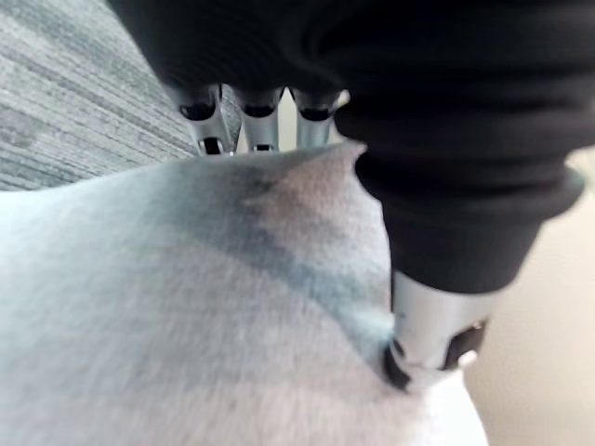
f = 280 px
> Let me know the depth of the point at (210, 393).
7.9 centimeters
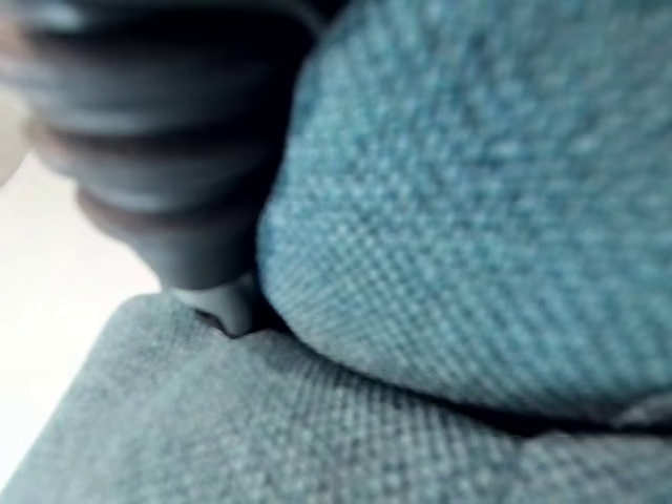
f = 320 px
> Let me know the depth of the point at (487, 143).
4.4 centimeters
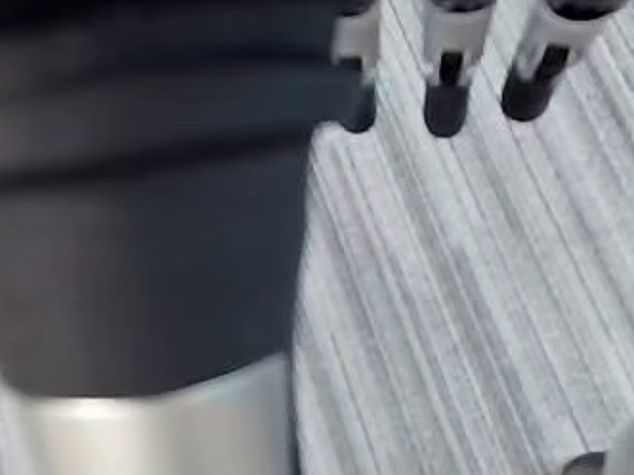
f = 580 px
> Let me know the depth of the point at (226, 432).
10.3 centimeters
